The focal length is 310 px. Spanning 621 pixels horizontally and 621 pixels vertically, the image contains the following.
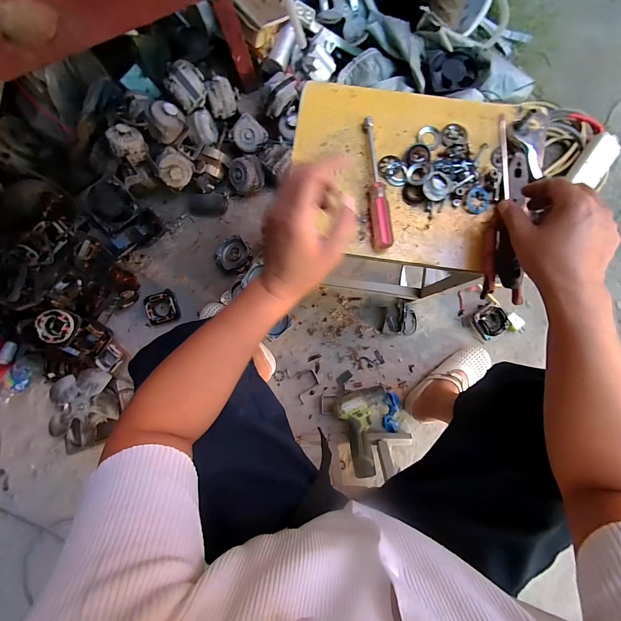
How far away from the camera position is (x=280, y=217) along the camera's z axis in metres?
0.28

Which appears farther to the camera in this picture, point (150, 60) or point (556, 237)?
point (150, 60)

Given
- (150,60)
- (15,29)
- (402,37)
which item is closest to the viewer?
(15,29)

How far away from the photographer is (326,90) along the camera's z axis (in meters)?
0.42

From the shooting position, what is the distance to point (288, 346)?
0.85 metres

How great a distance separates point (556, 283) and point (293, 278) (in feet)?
0.83

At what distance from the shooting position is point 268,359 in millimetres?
815

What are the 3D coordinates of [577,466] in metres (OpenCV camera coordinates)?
(0.260, 0.152, 0.301)

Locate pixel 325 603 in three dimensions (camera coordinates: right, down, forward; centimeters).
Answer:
(1.0, 19.9, 21.0)

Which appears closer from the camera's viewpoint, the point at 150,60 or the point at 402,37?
the point at 402,37

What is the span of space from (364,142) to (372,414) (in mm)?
653

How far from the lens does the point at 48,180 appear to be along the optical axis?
85.0 centimetres

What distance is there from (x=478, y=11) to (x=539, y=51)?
0.23 metres

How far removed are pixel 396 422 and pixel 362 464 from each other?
5.85 inches

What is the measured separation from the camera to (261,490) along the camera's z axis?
0.42m

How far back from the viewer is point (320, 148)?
421mm

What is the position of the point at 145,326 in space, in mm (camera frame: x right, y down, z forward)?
(-461, 45, 864)

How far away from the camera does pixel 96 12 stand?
0.30 m

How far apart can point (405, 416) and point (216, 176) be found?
81.4cm

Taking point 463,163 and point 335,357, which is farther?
point 335,357

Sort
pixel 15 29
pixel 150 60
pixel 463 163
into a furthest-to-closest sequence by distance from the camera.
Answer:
pixel 150 60 > pixel 463 163 > pixel 15 29

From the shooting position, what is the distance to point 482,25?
859mm

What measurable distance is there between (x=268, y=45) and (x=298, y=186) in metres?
0.71
